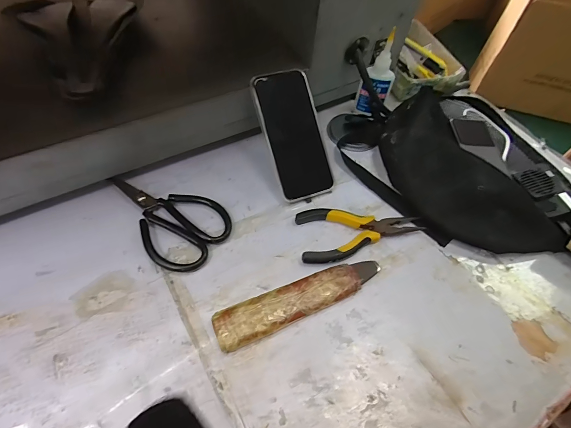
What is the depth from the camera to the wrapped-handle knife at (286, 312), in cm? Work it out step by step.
Edge pixels: (215, 336), (377, 263)
Actual span parallel to the image plane ≈ 19.0 cm
Apparent span = √((377 - 215)² + (336 - 263)²) = 178 px
Focal length ≈ 320 px
Depth = focal length × actual span / apparent span = 320 × 19.0 / 178 = 34.2 cm
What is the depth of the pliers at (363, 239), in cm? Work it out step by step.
Edge pixels: (303, 252), (422, 230)
Actual span parallel to the image plane ≈ 14.8 cm
Apparent span = √((422 - 303)² + (252 - 230)²) = 121 px
Depth = focal length × actual span / apparent span = 320 × 14.8 / 121 = 39.1 cm
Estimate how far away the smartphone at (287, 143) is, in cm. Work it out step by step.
Edge pixels: (275, 72), (308, 199)
Actual span parallel to the image plane ≈ 17.0 cm
Apparent span = √((308 - 275)² + (199 - 72)²) = 131 px
Depth = focal length × actual span / apparent span = 320 × 17.0 / 131 = 41.5 cm
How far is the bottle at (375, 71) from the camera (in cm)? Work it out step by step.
Edge pixels: (395, 28), (356, 111)
Actual span parallel to the image plane ≈ 13.5 cm
Apparent span = √((395 - 356)² + (111 - 28)²) = 92 px
Depth = focal length × actual span / apparent span = 320 × 13.5 / 92 = 47.0 cm
